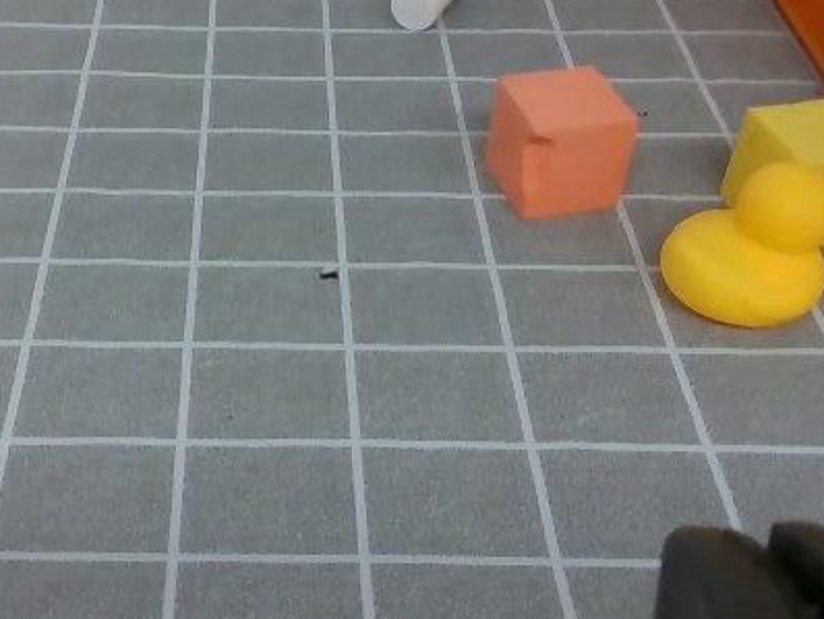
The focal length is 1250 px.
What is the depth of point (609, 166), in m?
0.420
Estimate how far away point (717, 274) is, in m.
0.383
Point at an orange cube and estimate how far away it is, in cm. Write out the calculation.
Location: (564, 129)
Edges: (488, 150), (636, 134)
Size in pixels = sqrt((636 - 488)^2 + (150 - 134)^2) = 149 px
Real size ≈ 5.2 cm
Distance from the camera = focal length * real size / size in pixels = 1250 * 5.2 / 149 = 43.6 cm
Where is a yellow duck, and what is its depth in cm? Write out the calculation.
Location: (748, 266)
Edges: (732, 210), (804, 314)
Size in pixels = sqrt((804 - 732)^2 + (314 - 210)^2) = 126 px
Real size ≈ 3.8 cm
Distance from the camera = focal length * real size / size in pixels = 1250 * 3.8 / 126 = 37.7 cm
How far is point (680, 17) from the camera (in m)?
0.542
